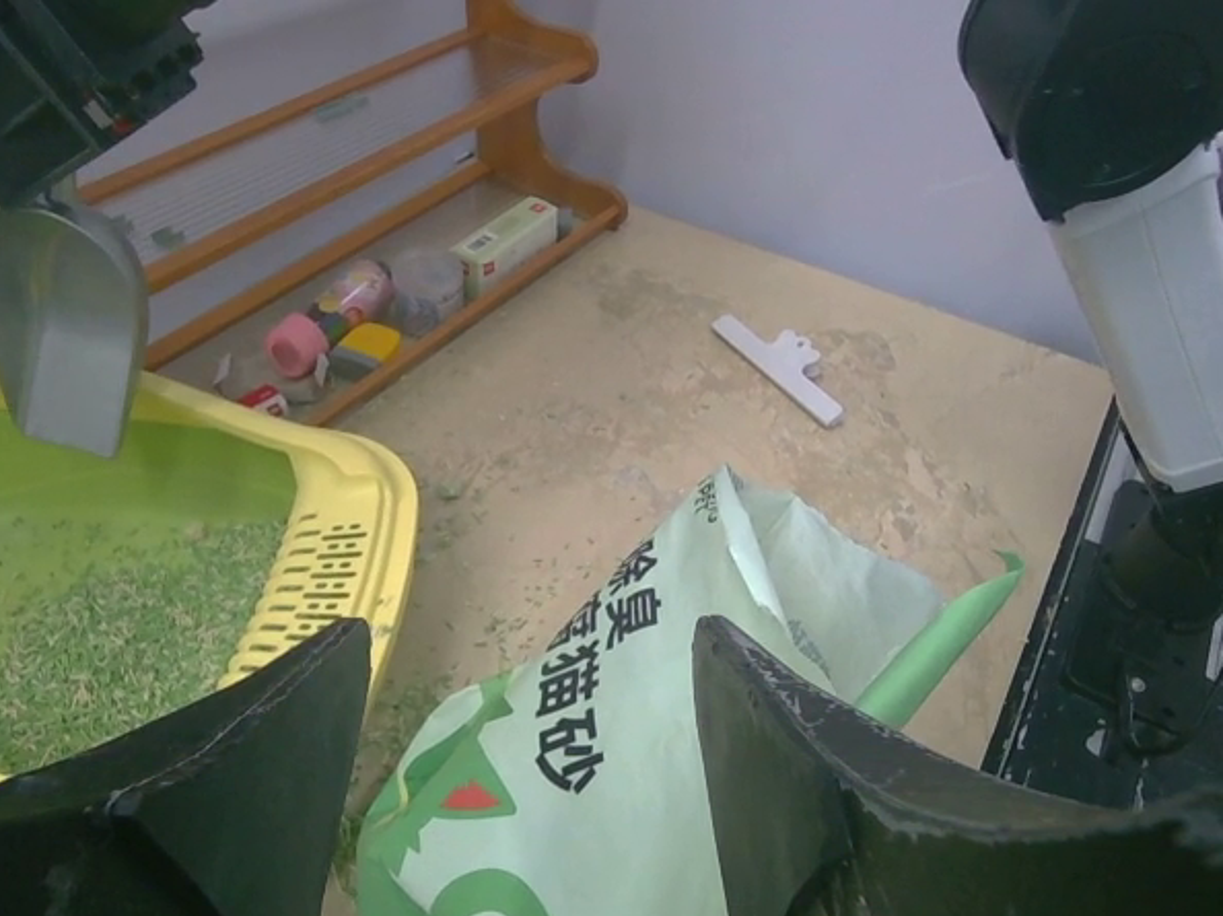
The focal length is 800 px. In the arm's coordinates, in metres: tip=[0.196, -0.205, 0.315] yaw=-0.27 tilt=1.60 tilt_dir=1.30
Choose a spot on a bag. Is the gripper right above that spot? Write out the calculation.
Bag: at (538, 842)
Where the gripper would land: (548, 896)
Gap right in the image ≈ -0.004 m
Gap up in the image ≈ 0.017 m
Image right, in the arm's axes = (cos(yaw), sin(yaw)) = (cos(-0.27), sin(-0.27)) = (0.964, -0.267)
Image up, in the arm's axes = (-sin(yaw), cos(yaw)) = (0.267, 0.964)
Move = gap right * image right + gap up * image up = -0.004 * (0.964, -0.267) + 0.017 * (0.267, 0.964) = (0.001, 0.017) m
New position = tip + move = (0.196, -0.205) + (0.001, 0.017) = (0.197, -0.188) m
Distance to move = sqrt(0.001^2 + 0.017^2) = 0.017 m
Lined up (within 0.02 m)? 0.017 < 0.02, so yes
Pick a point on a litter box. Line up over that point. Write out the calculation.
Litter box: at (204, 462)
Where the gripper would land: (548, 896)
Gap right in the image ≈ -0.230 m
Gap up in the image ≈ 0.294 m
Image right, in the arm's axes = (cos(yaw), sin(yaw)) = (cos(-0.27), sin(-0.27)) = (0.964, -0.267)
Image up, in the arm's axes = (-sin(yaw), cos(yaw)) = (0.267, 0.964)
Move = gap right * image right + gap up * image up = -0.230 * (0.964, -0.267) + 0.294 * (0.267, 0.964) = (-0.143, 0.345) m
New position = tip + move = (0.196, -0.205) + (-0.143, 0.345) = (0.053, 0.140) m
Distance to move = sqrt((-0.143)^2 + 0.345^2) = 0.373 m
Lined up already (within 0.02 m)? 0.373 >= 0.02, so no
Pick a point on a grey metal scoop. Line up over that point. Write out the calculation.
Grey metal scoop: at (54, 276)
Where the gripper would land: (548, 896)
Gap right in the image ≈ -0.238 m
Gap up in the image ≈ 0.257 m
Image right, in the arm's axes = (cos(yaw), sin(yaw)) = (cos(-0.27), sin(-0.27)) = (0.964, -0.267)
Image up, in the arm's axes = (-sin(yaw), cos(yaw)) = (0.267, 0.964)
Move = gap right * image right + gap up * image up = -0.238 * (0.964, -0.267) + 0.257 * (0.267, 0.964) = (-0.161, 0.311) m
New position = tip + move = (0.196, -0.205) + (-0.161, 0.311) = (0.035, 0.106) m
Distance to move = sqrt((-0.161)^2 + 0.311^2) = 0.350 m
Lined up already (within 0.02 m)? 0.350 >= 0.02, so no
